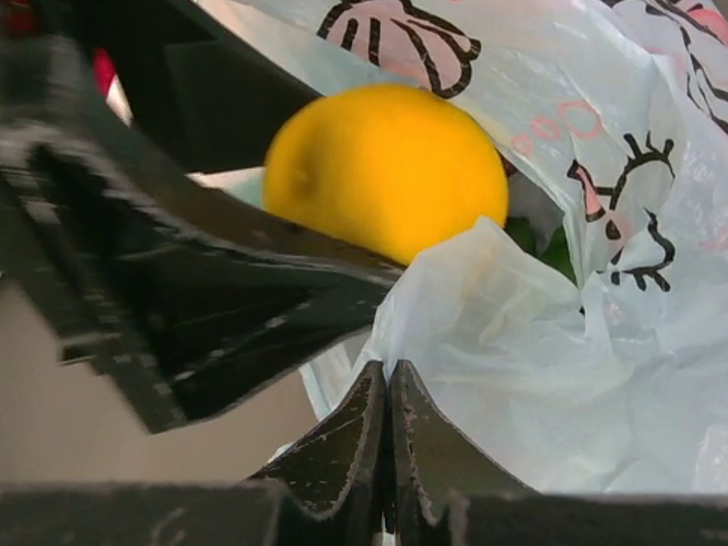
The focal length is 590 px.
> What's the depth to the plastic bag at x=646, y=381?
19.9 centimetres.
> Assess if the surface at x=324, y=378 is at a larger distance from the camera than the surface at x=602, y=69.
Yes.
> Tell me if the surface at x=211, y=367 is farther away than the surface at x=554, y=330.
No.
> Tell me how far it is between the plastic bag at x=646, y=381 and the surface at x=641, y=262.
5.0 centimetres.
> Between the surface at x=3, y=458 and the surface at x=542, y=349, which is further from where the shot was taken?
The surface at x=3, y=458.
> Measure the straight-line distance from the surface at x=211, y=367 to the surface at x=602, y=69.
13.3 centimetres.
